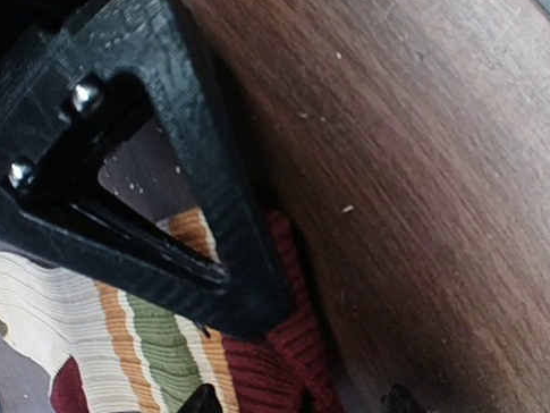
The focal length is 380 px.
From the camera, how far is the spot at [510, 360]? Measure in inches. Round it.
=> Approximately 3 in.
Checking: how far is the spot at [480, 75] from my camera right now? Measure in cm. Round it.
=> Looks like 8 cm.
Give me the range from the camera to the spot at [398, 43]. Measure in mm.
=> Estimated at 90 mm.
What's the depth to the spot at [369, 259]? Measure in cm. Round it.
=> The camera is 10 cm from the spot at [369, 259].
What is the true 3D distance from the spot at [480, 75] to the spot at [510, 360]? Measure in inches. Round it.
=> That's roughly 3 in.
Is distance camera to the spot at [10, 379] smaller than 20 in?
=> Yep.
